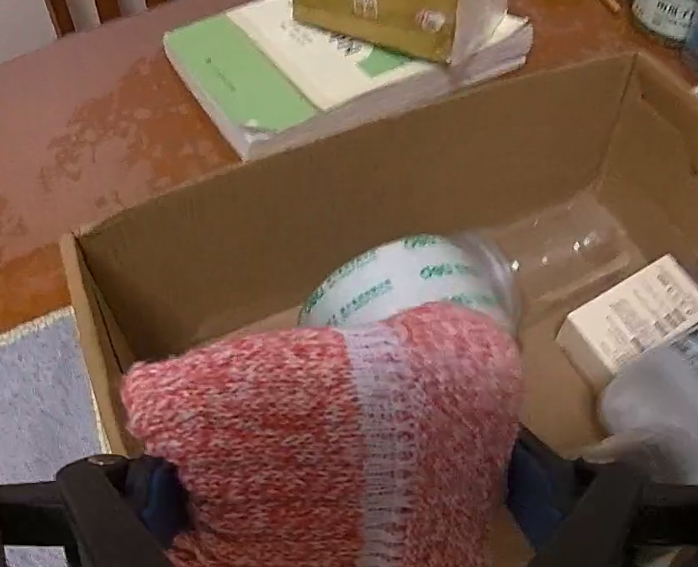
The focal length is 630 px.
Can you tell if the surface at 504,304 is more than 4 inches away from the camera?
yes

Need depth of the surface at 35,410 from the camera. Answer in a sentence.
The surface at 35,410 sits about 11.0 inches away.

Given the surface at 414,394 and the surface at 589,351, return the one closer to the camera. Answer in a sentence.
Pretty sure it's the surface at 414,394.

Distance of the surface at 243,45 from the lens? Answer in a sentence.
Its depth is about 16.6 inches.

